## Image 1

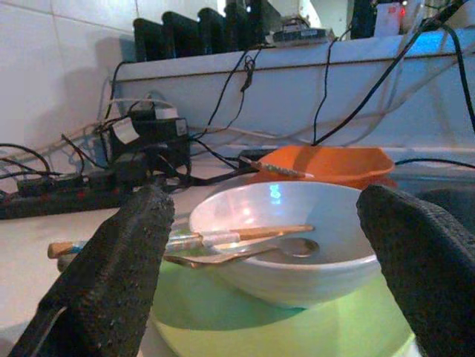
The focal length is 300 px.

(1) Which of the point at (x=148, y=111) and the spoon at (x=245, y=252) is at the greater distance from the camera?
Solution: point at (x=148, y=111)
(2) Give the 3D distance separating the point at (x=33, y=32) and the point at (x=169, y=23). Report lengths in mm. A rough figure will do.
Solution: 279
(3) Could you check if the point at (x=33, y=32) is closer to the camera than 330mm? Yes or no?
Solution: No
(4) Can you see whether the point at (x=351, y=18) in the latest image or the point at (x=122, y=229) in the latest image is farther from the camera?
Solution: point at (x=351, y=18) in the latest image
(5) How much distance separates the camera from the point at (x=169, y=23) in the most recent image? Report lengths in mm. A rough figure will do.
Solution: 705
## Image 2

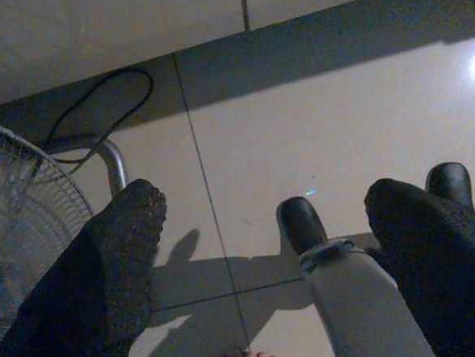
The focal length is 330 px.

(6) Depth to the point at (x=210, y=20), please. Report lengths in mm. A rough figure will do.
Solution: 469
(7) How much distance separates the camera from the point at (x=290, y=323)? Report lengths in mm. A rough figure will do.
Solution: 639
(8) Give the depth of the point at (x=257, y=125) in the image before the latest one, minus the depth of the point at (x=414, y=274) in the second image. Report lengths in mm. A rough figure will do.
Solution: 571
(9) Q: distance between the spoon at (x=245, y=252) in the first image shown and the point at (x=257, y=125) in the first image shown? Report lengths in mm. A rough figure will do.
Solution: 491
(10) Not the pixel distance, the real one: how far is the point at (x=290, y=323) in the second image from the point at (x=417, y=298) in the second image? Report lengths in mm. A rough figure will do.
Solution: 619
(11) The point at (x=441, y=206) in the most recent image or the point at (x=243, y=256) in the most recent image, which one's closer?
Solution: point at (x=441, y=206) in the most recent image
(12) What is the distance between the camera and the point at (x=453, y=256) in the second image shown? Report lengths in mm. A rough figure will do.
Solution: 66
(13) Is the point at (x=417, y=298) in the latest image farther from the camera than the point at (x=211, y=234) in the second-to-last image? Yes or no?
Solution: No
